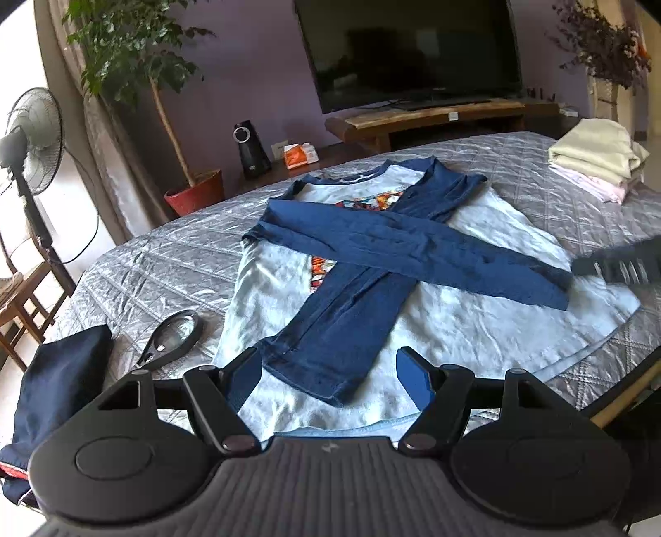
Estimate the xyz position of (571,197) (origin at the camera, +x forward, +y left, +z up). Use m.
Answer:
(0.363, -0.388, 0.130)

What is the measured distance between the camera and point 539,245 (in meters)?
0.296

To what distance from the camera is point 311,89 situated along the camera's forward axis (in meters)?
1.266

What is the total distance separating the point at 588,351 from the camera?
182mm

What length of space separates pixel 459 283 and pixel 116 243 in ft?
4.230

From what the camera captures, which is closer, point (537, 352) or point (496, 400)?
point (496, 400)

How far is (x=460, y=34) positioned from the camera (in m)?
0.950

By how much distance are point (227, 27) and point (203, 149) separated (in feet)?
2.046

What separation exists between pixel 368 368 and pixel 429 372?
0.137 meters

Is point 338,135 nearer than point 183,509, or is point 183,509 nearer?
point 183,509

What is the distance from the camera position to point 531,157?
507mm

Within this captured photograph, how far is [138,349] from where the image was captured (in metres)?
0.325

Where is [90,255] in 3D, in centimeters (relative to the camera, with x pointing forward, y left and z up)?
(103.7, 103.0, 10.4)

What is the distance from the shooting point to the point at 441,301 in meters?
0.276

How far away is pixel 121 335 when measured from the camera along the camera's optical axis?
1.169ft

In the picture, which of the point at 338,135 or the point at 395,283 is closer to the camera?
the point at 395,283

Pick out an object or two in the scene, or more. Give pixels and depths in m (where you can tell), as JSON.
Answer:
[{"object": "quilted bed", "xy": [165, 264], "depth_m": 0.493}, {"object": "magnifying glass", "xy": [175, 335]}, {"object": "long-sleeved raglan shirt", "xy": [433, 330], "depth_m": 0.252}]

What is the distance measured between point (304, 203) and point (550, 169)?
0.474 metres
